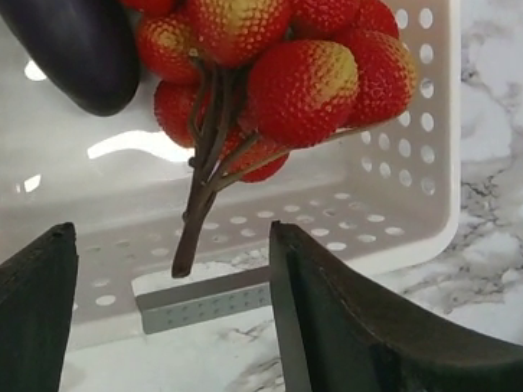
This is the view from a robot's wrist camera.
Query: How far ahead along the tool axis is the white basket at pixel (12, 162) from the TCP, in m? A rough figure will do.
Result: Around 0.09m forward.
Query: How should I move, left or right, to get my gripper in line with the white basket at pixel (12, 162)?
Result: My answer: left.
